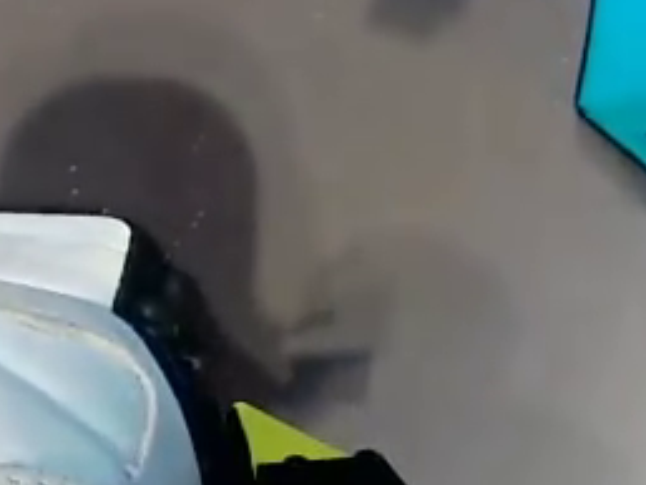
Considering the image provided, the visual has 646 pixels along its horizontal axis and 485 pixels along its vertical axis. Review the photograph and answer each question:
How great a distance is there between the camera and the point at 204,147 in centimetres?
13.4

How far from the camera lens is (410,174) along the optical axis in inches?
6.06

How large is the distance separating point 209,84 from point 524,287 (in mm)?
122

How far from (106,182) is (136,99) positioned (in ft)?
0.076

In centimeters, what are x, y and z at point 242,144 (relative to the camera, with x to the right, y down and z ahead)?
(-2.1, -2.6, 13.7)

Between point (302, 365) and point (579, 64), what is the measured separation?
0.143m

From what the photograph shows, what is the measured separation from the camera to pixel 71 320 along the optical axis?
8.5 cm

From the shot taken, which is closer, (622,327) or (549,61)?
(549,61)

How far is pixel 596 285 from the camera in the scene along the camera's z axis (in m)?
0.188

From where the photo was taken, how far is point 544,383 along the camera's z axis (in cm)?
18.7

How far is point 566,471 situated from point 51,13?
258 mm

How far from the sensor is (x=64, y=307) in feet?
0.289

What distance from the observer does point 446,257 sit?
6.38 inches

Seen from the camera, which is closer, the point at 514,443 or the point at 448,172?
the point at 448,172

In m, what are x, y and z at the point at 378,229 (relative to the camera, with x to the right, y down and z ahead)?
(0.016, -0.003, 0.153)

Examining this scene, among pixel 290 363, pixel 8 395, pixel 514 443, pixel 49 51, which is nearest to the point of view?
pixel 8 395

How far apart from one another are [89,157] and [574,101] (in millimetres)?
162

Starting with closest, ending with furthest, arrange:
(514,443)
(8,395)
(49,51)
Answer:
(8,395) < (49,51) < (514,443)

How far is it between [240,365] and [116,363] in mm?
66

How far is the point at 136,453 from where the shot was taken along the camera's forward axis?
2.82 inches

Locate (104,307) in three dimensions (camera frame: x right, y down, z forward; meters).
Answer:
(-0.043, 0.014, 0.099)

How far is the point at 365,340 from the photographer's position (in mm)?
158

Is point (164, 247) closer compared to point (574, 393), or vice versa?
point (164, 247)
